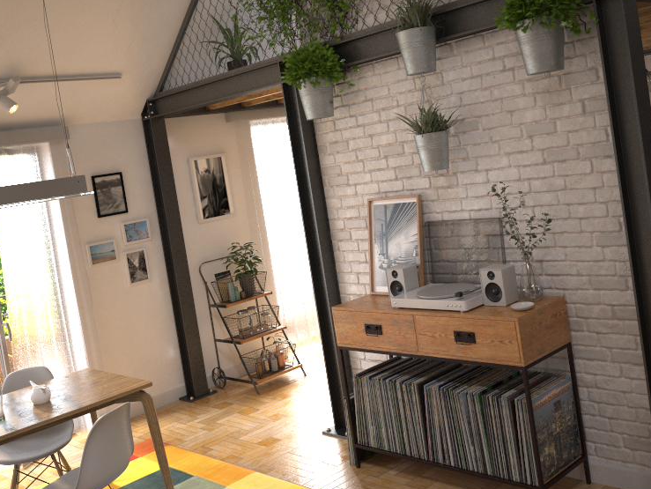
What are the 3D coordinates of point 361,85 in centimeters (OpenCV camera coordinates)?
(22, -96, 469)

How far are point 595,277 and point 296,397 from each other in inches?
119

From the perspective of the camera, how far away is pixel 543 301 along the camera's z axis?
3890 mm

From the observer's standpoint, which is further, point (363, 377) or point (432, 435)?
point (363, 377)

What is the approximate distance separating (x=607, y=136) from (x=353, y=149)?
1672 millimetres

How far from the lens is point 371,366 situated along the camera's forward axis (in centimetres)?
511

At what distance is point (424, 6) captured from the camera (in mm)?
4209

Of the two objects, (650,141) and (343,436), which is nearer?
(650,141)

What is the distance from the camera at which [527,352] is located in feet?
12.1

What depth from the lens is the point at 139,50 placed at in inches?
229

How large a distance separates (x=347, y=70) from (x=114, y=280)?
2.74 metres

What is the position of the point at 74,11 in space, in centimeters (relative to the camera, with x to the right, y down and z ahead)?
(-170, -158, 518)

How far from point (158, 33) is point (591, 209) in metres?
3.55

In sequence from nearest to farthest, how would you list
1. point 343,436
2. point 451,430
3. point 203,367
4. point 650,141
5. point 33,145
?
point 650,141, point 451,430, point 343,436, point 33,145, point 203,367

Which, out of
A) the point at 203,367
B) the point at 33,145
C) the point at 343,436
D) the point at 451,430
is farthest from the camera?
the point at 203,367

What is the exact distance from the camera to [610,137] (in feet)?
11.9

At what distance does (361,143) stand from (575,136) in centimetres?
144

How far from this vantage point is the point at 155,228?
257 inches

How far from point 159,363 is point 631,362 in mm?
3979

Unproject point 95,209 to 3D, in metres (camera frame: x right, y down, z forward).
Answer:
(-1.82, -0.28, 6.17)

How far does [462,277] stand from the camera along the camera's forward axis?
438cm

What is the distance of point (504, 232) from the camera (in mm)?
3990

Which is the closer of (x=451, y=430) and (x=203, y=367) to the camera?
(x=451, y=430)
